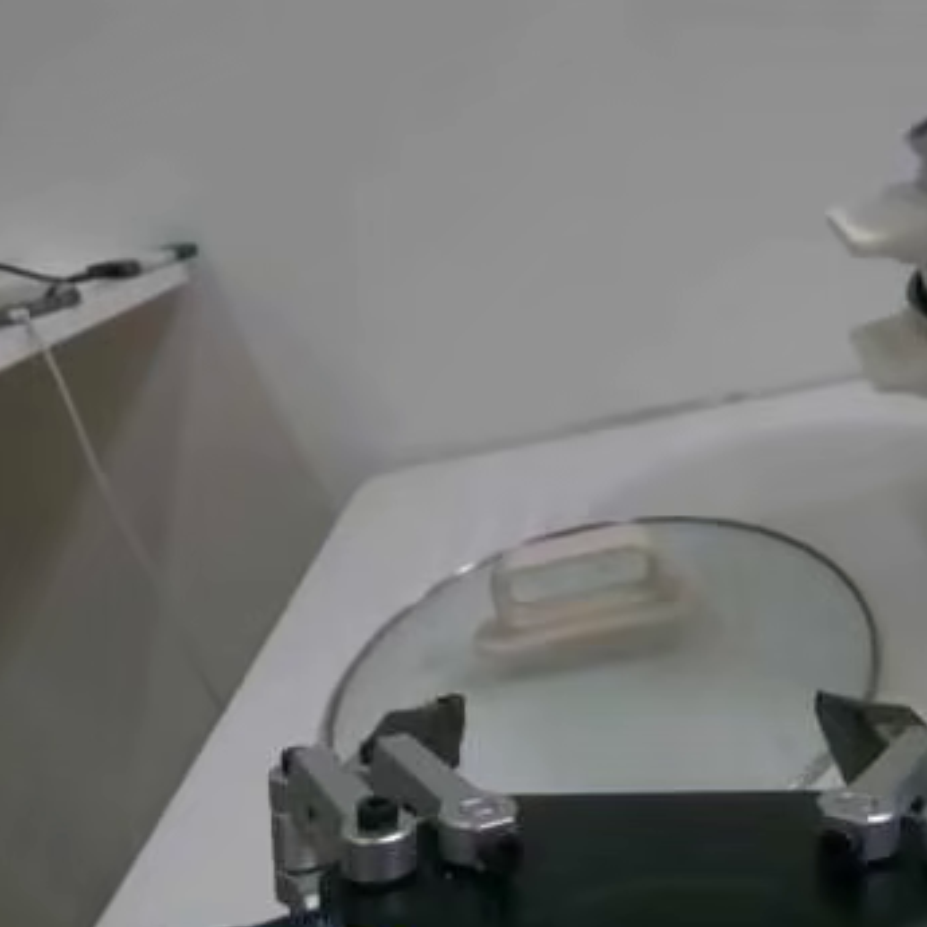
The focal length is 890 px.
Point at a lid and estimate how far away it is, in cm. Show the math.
Location: (638, 643)
Opposite edges: (358, 655), (877, 655)
Apparent size = 877 - 358 = 519 px
Real size: about 28.6 cm
Depth = focal length * real size / apparent size = 890 * 28.6 / 519 = 49.0 cm
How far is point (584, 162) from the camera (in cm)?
68.1
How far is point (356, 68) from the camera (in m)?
0.659
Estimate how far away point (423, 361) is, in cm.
74.7
